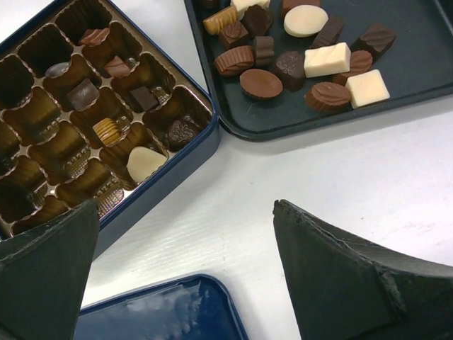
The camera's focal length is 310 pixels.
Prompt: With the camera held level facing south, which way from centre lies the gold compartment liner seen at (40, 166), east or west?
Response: East.

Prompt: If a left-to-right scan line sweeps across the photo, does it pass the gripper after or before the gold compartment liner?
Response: After.

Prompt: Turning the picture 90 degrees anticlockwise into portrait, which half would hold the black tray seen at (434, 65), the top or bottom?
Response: Top.

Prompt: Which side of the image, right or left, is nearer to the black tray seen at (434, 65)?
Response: Right.

